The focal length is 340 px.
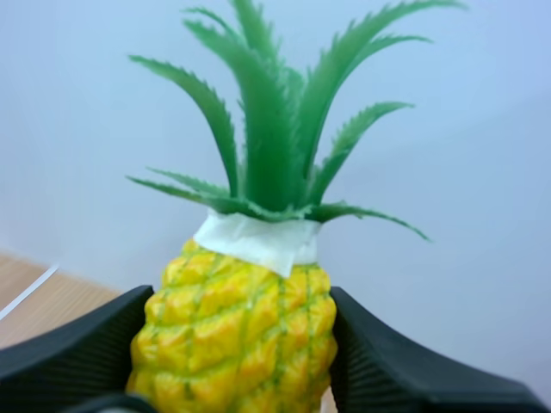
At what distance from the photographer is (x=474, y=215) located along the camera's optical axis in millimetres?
269

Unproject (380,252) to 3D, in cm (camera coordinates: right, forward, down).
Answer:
(9.7, 31.7, 4.1)

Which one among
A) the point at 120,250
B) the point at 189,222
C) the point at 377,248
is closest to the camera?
the point at 377,248

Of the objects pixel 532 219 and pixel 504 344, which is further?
pixel 504 344

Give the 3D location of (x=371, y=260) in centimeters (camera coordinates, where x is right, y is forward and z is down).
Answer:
(9.2, 32.5, 4.9)

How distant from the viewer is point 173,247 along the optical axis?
1.322 ft

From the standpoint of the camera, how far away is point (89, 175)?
37.4 centimetres

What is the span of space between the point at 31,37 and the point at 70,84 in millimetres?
45

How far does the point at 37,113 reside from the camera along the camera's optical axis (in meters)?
0.34

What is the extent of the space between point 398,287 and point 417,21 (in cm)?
23.8

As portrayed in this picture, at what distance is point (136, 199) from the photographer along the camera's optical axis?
0.37 m

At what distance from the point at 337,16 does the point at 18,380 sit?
240 millimetres

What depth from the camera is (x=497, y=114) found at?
0.22 meters

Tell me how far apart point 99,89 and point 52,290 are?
0.36 metres

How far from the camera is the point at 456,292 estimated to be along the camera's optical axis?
31.7cm

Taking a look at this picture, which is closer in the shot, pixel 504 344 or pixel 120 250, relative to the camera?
pixel 504 344

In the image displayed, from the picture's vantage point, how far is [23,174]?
40.7 cm

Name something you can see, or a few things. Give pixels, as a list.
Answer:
- small yellow pineapple (237, 330)
